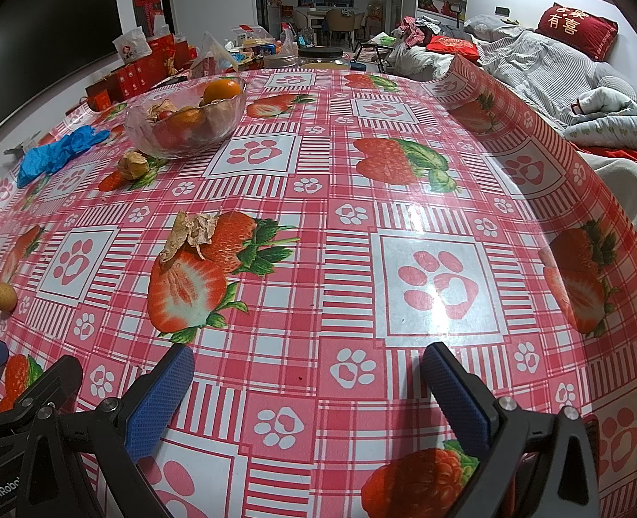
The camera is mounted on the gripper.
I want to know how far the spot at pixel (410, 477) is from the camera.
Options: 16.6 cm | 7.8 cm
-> 7.8 cm
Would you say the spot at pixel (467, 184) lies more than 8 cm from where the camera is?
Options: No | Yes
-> Yes
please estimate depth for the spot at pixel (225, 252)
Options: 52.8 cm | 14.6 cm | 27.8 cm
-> 14.6 cm
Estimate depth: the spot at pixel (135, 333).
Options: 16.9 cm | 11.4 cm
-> 11.4 cm
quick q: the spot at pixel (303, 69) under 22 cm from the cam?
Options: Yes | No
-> No
